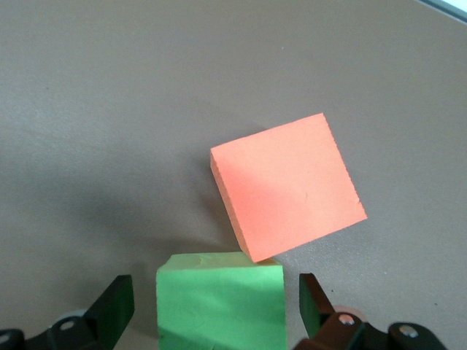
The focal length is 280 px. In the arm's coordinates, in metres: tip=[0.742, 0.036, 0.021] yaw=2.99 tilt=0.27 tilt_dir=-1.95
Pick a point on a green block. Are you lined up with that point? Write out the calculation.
Green block: at (218, 295)
Going straight down, the gripper lands at: (216, 278)
Error right in the picture ≈ 0.001 m
Error up in the picture ≈ 0.000 m
Picture right, in the arm's axes = (cos(yaw), sin(yaw)) = (cos(2.99), sin(2.99)) = (-0.989, 0.151)
Picture up, in the arm's axes = (-sin(yaw), cos(yaw)) = (-0.151, -0.989)
Move = error right × picture right + error up × picture up = 0.001 × (-0.989, 0.151) + 0.000 × (-0.151, -0.989) = (-0.001, 0.000) m
New position = tip + move = (0.742, 0.036) + (-0.001, 0.000) = (0.741, 0.036) m
Distance to move = √((-0.001)² + 0.000²) = 0.001 m
Lined up (within 0.02 m)? 0.001 < 0.02, so yes
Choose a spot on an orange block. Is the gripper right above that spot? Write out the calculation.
Orange block: at (288, 187)
Going straight down, the gripper lands at: (216, 278)
Error right in the picture ≈ 0.036 m
Error up in the picture ≈ 0.050 m
Picture right, in the arm's axes = (cos(yaw), sin(yaw)) = (cos(2.99), sin(2.99)) = (-0.989, 0.151)
Picture up, in the arm's axes = (-sin(yaw), cos(yaw)) = (-0.151, -0.989)
Move = error right × picture right + error up × picture up = 0.036 × (-0.989, 0.151) + 0.050 × (-0.151, -0.989) = (-0.043, -0.044) m
New position = tip + move = (0.742, 0.036) + (-0.043, -0.044) = (0.699, -0.008) m
Distance to move = √((-0.043)² + (-0.044)²) = 0.062 m
Lined up (within 0.02 m)? 0.062 ≥ 0.02, so no
